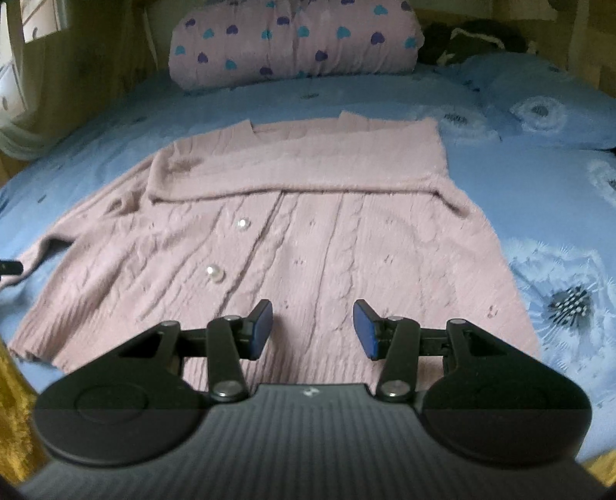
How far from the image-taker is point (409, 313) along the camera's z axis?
0.534 ft

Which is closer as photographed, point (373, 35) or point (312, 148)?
point (312, 148)

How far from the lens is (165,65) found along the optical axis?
1331mm

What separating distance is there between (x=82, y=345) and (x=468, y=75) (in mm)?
991

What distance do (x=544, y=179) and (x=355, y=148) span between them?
25.2cm

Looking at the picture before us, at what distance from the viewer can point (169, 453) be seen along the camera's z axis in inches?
1.36

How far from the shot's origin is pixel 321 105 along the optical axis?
1.914ft

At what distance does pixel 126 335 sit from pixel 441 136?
443mm

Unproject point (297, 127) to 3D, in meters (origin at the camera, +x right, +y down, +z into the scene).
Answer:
(-0.024, -0.182, 0.443)

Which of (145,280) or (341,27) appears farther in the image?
(341,27)

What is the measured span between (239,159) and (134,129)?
60.3 cm

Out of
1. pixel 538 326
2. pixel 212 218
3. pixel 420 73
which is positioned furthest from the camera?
pixel 420 73

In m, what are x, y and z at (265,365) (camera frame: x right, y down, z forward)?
(-0.027, 0.071, 0.148)

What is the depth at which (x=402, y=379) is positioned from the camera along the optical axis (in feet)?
0.196

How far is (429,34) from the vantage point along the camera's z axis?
3.024 feet

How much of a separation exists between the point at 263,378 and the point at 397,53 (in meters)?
0.893

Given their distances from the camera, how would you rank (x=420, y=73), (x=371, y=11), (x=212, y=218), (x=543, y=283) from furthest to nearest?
(x=420, y=73)
(x=371, y=11)
(x=212, y=218)
(x=543, y=283)

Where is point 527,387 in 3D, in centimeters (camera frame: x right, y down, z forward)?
(4.9, 3.4, 4.5)

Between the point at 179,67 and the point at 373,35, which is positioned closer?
the point at 373,35

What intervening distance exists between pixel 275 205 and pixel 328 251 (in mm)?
87

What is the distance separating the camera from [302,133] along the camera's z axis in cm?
42.9

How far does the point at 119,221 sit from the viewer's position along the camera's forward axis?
0.286 meters

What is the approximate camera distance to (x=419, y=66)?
35.18 inches
